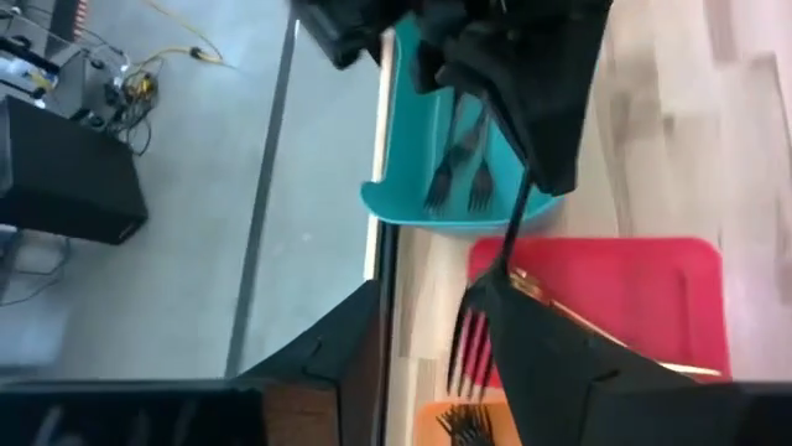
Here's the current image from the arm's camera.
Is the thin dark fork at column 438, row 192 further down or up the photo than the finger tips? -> Up.
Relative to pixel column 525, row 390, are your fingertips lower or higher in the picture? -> Higher.
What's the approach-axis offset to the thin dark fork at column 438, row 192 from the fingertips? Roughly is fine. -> Approx. 35 cm.
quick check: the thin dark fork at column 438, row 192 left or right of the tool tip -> Right.
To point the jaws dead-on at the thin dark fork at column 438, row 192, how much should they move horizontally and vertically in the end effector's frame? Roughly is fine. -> Right: 3 cm; down: 6 cm.
